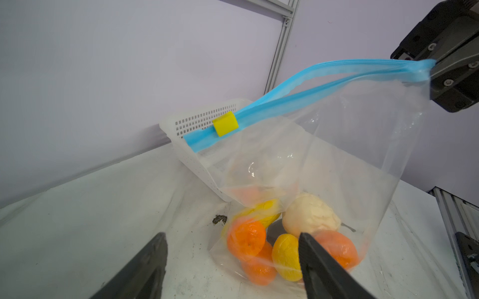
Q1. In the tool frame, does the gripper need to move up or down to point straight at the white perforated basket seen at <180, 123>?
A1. To aim directly at the white perforated basket seen at <180, 123>, the end effector must shift, in its own frame, down.

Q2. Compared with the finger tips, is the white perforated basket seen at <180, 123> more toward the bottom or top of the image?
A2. The white perforated basket seen at <180, 123> is nearer the top of the image than the finger tips.

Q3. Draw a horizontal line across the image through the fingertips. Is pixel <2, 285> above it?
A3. No.

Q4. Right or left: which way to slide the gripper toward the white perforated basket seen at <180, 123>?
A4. For the white perforated basket seen at <180, 123>, it's left.

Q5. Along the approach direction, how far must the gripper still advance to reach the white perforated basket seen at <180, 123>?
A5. About 36.2 cm, forward only.

